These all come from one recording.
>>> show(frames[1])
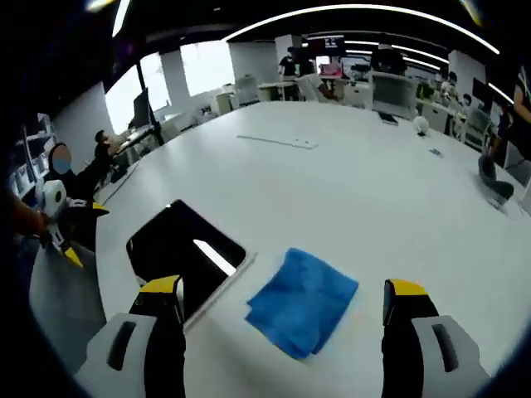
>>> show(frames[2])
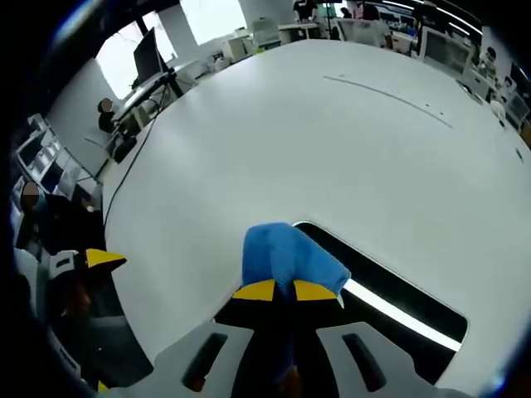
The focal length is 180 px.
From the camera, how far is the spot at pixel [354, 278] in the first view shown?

~17.7cm

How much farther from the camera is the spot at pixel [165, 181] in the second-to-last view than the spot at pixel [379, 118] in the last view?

20.2cm

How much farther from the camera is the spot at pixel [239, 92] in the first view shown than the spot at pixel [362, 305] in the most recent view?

302.5cm

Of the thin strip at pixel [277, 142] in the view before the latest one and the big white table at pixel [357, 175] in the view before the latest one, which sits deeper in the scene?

the thin strip

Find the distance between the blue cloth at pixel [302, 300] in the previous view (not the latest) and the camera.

~15.7cm

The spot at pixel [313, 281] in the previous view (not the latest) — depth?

~17.0cm

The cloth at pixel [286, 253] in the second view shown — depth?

~11.8cm

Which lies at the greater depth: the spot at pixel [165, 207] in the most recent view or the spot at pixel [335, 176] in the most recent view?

the spot at pixel [165, 207] in the most recent view

